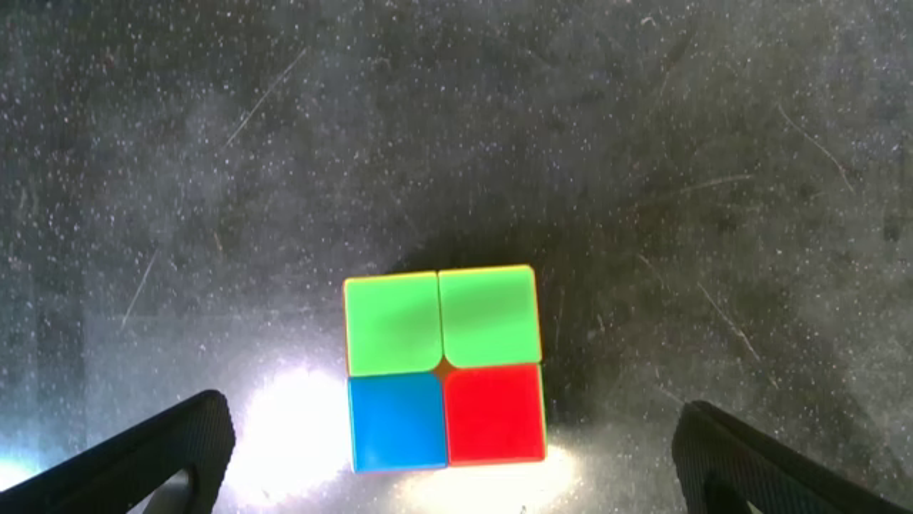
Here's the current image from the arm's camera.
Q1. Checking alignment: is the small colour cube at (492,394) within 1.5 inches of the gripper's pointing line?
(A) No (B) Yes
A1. (B) Yes

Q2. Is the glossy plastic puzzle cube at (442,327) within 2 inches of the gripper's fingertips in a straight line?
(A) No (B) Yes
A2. (B) Yes

